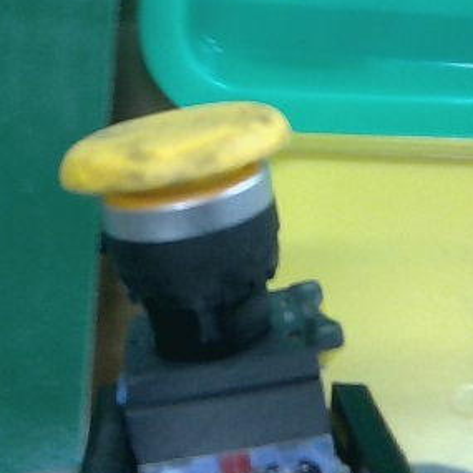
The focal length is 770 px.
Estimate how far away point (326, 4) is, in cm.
27.6
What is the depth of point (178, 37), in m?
0.243
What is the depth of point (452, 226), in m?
0.305
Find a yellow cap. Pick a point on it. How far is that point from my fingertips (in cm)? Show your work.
Where the fingertips would meet: pixel (234, 436), depth: about 16.0 cm
Yellow cap: pixel (170, 151), depth: about 12.6 cm
Ahead = object depth - fingertip depth = 12.6 - 16.0 = -3.4 cm
Right of the fingertips: about -1.3 cm
Down from the fingertips: about -5.9 cm
Straight-line distance = sqrt(ahead^2 + right^2 + down^2) = sqrt((-3.4)^2 + (-1.3)^2 + (-5.9)^2) = 6.9 cm
